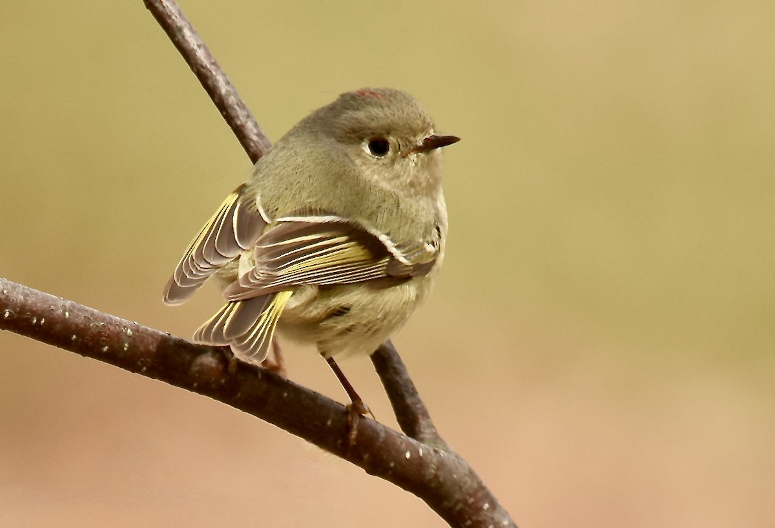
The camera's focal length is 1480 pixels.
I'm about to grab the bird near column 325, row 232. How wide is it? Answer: 0.050 m
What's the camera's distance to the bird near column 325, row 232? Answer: 0.340 m
